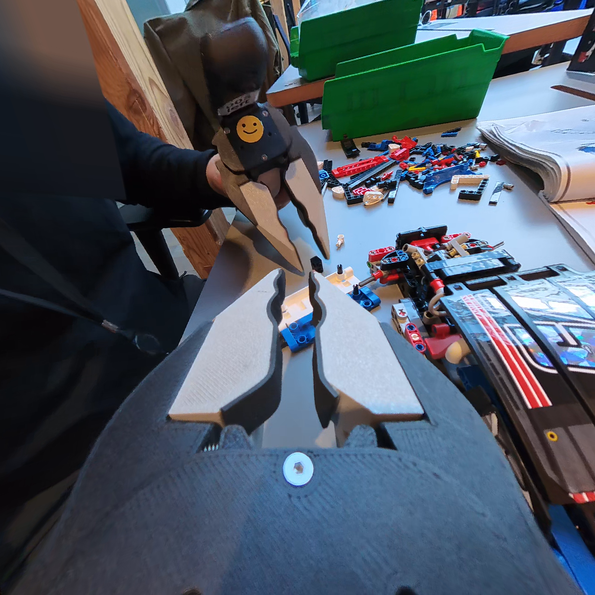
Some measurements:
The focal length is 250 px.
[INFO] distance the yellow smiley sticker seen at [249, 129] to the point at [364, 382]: 259 mm
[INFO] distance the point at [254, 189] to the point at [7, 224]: 205 mm
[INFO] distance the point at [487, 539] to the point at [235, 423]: 54 mm
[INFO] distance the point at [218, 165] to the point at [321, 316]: 214 mm
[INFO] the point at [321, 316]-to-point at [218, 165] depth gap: 140 mm
